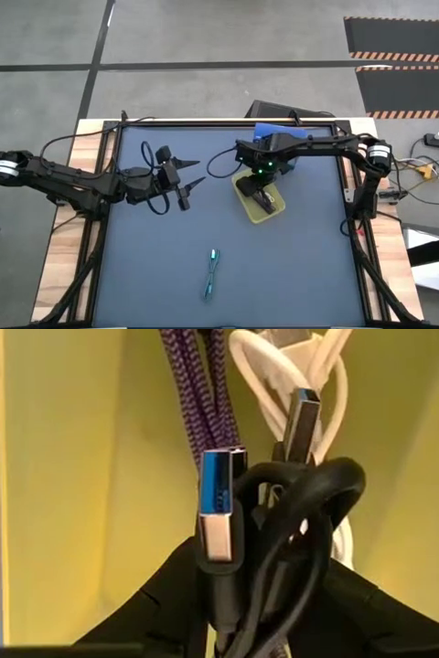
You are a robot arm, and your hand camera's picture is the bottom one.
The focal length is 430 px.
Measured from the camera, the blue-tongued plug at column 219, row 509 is 8 cm away.
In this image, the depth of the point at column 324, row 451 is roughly 15 cm.
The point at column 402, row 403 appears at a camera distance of 15 cm.
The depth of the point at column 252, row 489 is 9 cm.
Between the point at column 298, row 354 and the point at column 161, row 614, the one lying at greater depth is the point at column 298, row 354.
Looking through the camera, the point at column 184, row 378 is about 14 cm away.
